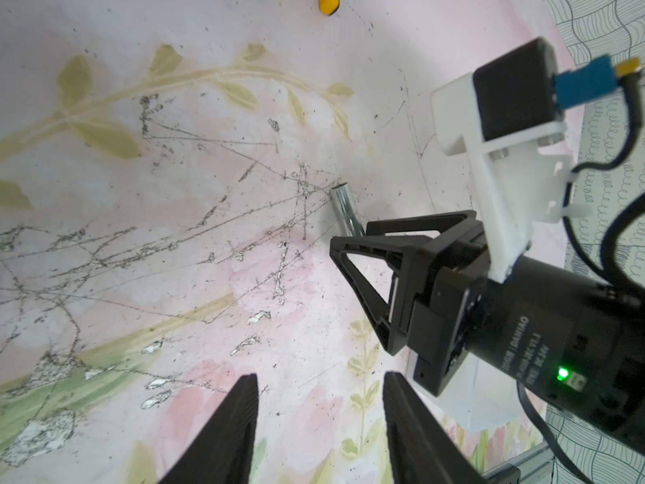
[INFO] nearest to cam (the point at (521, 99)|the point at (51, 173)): The point at (521, 99).
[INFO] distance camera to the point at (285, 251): 204 mm.
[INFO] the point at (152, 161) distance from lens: 153 mm.
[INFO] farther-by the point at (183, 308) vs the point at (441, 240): 27 mm.
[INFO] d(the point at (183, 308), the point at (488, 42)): 458 mm.
